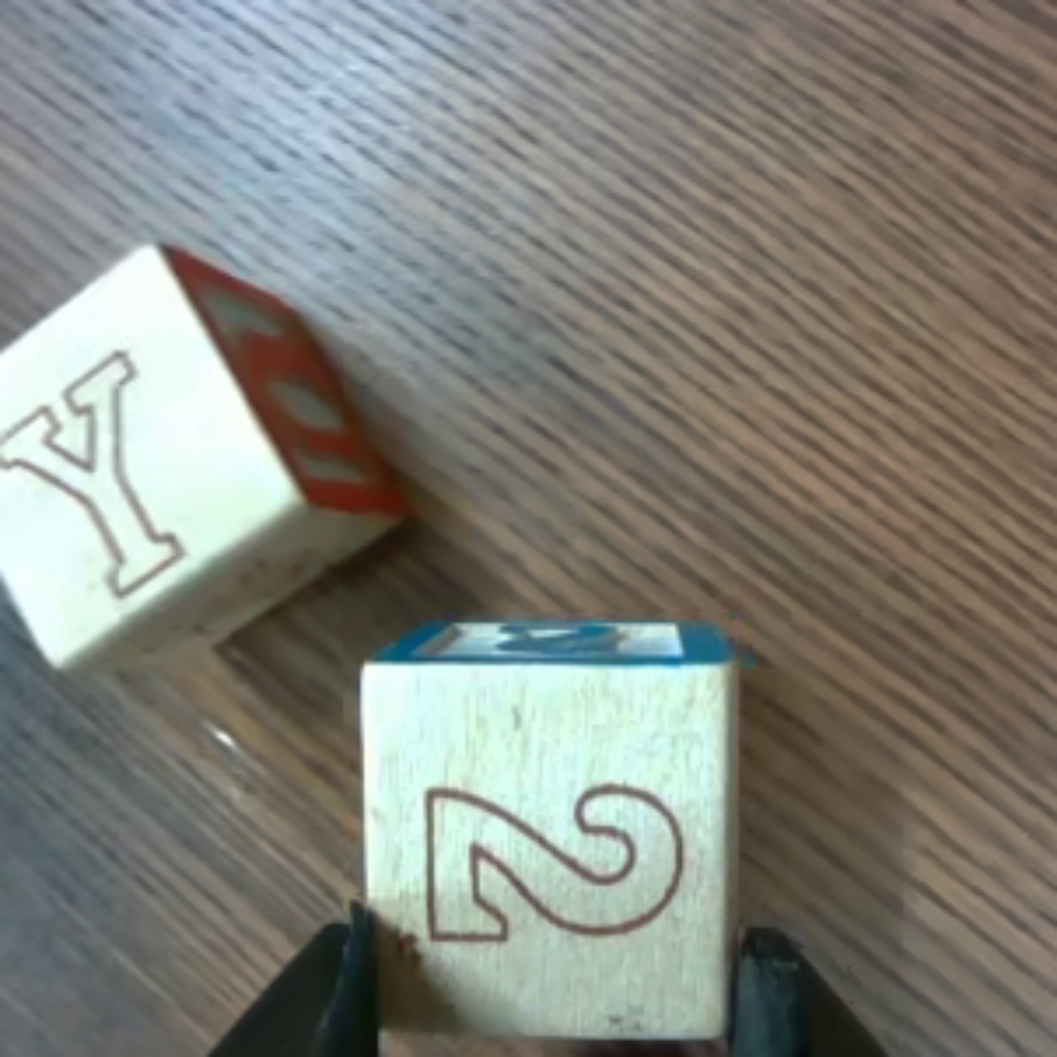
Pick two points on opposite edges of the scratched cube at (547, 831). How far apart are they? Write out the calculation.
Real size ≈ 2.9 cm
Opposite edges: (365, 831), (733, 831)
Size in pixels = 733 - 365 = 368 px
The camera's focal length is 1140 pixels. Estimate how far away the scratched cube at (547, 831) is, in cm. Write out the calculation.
Distance from the camera = focal length · real size / size in pixels = 1140 · 2.9 / 368 = 9.0 cm
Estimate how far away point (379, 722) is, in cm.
8.9
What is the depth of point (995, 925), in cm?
11.8
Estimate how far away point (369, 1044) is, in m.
0.088
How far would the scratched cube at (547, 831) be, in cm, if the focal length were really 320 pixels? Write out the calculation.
Distance from the camera = focal length · real size / size in pixels = 320 · 2.9 / 368 = 2.5 cm
